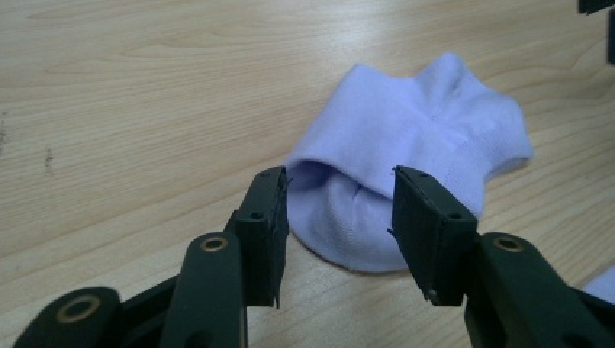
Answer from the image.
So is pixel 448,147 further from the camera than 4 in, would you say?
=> yes
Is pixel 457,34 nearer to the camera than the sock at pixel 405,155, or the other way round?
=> the sock at pixel 405,155
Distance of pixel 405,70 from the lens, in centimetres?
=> 18.5 cm
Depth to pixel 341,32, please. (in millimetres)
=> 201 mm
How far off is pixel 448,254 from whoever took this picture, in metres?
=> 0.069 m
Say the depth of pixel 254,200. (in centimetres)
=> 7.8 cm
